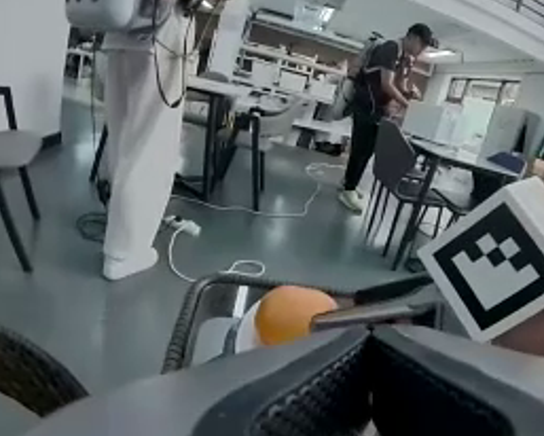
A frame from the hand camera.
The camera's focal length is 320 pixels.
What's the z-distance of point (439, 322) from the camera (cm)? about 17.4 centimeters
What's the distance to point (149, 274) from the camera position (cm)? about 143.0 centimeters
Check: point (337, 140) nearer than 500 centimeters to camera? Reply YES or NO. YES
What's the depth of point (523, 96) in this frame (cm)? about 426.8 centimeters
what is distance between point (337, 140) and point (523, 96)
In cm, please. about 373.6 centimeters
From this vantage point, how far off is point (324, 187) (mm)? about 2874 millimeters
